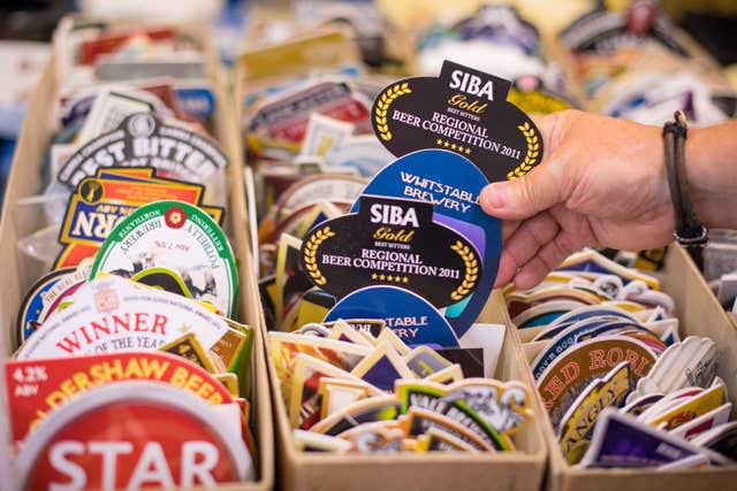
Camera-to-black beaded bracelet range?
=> 649 mm.
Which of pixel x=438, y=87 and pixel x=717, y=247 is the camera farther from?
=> Pixel x=717, y=247.
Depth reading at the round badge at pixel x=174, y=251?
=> 662 mm.
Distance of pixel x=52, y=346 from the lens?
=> 608 mm.
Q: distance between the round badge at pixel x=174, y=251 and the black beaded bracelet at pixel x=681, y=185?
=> 272 mm.
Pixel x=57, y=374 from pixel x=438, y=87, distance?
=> 248 mm.
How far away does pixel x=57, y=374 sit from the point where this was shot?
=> 575 mm.
